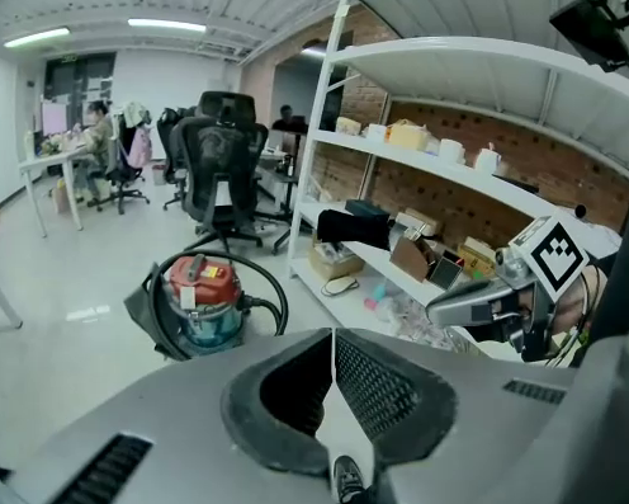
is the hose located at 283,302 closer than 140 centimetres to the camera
Yep.

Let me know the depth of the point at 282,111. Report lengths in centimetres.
About 154.6 centimetres from the camera.

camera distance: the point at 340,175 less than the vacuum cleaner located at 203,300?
Nope.

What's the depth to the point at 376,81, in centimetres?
88.4 centimetres from the camera.

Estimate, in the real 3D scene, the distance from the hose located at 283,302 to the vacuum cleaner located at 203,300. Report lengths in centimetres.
Somewhere around 37.6 centimetres.

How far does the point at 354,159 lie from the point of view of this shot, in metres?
1.551 metres or so.

